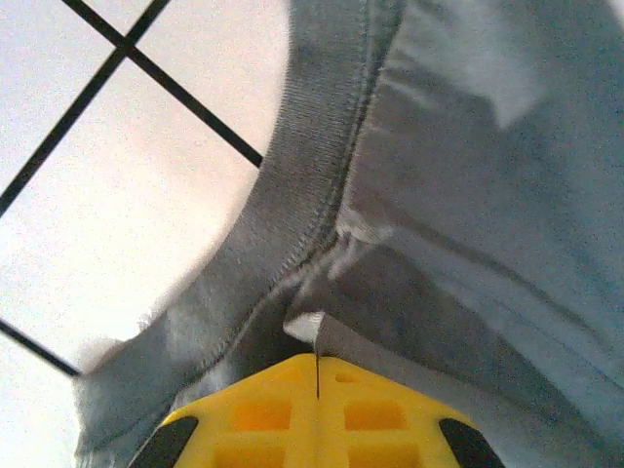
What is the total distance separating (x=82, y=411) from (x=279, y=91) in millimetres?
131

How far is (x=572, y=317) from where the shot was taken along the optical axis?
131 mm

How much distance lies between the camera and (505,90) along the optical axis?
0.120 m

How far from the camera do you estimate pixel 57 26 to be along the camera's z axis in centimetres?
11.7

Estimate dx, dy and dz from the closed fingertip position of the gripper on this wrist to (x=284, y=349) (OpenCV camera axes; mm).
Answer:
(-9, 1, 25)

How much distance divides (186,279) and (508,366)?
4.54 inches

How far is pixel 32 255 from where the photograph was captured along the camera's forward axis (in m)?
0.128

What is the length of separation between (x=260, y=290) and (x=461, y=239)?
6.8 cm

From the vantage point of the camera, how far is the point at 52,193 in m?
0.125

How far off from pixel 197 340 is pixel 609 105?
15.4 cm

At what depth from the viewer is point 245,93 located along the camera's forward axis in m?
0.125

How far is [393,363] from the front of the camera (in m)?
0.114

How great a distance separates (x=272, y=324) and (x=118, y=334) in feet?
0.190

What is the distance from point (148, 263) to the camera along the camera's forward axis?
13.2 cm

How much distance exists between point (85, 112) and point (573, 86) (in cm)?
15.4

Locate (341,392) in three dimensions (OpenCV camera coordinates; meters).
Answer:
(0.006, 0.030, 0.073)

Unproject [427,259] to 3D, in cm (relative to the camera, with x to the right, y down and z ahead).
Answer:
(3.8, 0.8, 12.5)

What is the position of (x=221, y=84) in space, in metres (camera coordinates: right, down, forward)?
(-0.029, -0.049, 0.124)

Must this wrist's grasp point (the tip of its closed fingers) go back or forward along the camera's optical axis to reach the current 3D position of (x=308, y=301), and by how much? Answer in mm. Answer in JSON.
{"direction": "forward", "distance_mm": 26}

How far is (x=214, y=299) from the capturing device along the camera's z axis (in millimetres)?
131

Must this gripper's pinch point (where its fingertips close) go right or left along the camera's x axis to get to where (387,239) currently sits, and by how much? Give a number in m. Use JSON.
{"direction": "right", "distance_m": 0.023}

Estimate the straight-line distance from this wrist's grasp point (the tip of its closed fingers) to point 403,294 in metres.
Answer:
0.047
